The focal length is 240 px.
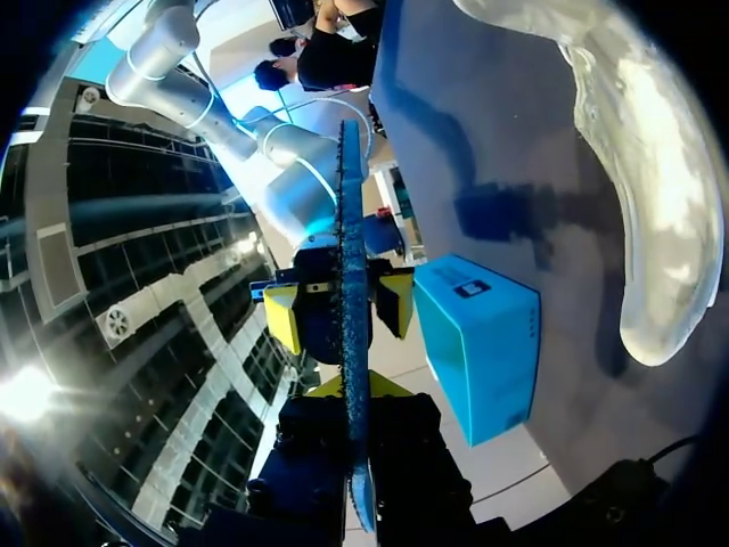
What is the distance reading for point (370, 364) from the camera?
8.118ft

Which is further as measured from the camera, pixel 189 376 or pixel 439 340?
pixel 189 376

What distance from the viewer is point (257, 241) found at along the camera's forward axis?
21.173 ft

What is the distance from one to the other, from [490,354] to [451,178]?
0.364 m

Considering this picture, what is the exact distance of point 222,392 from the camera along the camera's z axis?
13.031ft

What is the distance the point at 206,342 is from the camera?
4.045 m

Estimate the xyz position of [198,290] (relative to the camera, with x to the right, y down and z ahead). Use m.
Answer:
(-3.417, 0.227, 4.207)

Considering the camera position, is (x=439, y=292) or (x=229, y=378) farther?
(x=229, y=378)

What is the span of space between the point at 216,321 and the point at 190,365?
4.051 ft

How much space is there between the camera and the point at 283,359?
6509 mm

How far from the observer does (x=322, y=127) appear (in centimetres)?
170.4

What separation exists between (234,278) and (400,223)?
16.718 feet

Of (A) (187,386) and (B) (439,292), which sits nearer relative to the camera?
(B) (439,292)

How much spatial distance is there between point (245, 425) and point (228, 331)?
2200mm

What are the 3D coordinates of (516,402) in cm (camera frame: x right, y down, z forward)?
(28.5, 22.8, 33.5)

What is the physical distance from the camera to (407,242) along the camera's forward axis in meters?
1.681

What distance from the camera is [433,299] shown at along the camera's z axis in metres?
0.409

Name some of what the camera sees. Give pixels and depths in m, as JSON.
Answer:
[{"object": "insole", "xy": [351, 262], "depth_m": 0.069}]
